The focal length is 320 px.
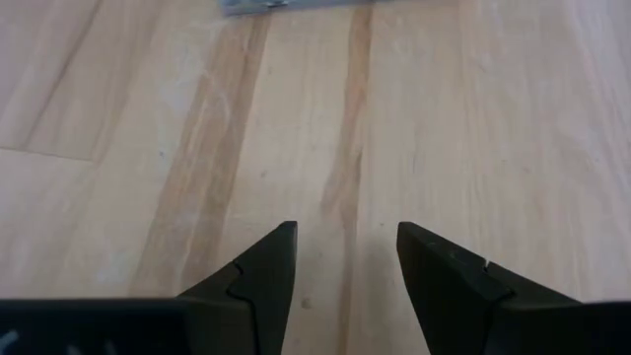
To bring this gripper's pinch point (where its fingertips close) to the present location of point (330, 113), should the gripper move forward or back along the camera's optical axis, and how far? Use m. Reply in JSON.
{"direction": "forward", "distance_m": 0.027}

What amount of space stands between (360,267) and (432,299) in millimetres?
36

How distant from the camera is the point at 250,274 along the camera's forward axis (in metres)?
0.067

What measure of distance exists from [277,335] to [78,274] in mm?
70

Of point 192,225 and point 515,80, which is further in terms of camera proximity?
point 515,80

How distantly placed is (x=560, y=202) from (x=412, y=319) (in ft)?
0.284

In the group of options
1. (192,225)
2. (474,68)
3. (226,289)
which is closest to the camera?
(226,289)

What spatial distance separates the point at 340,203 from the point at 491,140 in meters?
0.078

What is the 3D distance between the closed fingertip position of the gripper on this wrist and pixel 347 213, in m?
0.013

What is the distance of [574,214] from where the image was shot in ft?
0.448

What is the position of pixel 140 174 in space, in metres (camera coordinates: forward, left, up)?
(0.115, 0.064, 0.002)

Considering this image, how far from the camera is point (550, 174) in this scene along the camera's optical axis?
14.2 centimetres

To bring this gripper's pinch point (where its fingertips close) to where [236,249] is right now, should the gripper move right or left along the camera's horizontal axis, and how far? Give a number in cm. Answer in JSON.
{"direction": "left", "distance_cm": 3.9}

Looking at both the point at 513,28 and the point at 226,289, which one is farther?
the point at 513,28

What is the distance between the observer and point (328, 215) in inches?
4.72

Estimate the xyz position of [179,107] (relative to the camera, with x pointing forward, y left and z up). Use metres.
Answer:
(0.127, 0.055, 0.028)

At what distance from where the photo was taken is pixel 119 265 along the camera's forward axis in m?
0.104

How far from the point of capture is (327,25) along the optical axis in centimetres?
15.4

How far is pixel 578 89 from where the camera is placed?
16.4 cm

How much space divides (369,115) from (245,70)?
0.188 ft

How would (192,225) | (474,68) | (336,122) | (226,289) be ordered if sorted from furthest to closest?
(474,68) > (336,122) > (192,225) > (226,289)

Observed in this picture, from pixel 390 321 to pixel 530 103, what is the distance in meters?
0.127

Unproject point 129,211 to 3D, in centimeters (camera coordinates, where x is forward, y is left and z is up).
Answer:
(11.0, 6.5, -1.1)

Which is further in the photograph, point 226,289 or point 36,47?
point 36,47

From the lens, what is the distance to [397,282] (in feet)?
0.376

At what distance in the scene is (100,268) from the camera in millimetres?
102

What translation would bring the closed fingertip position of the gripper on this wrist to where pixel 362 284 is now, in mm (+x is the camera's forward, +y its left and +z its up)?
(3, -5, -19)
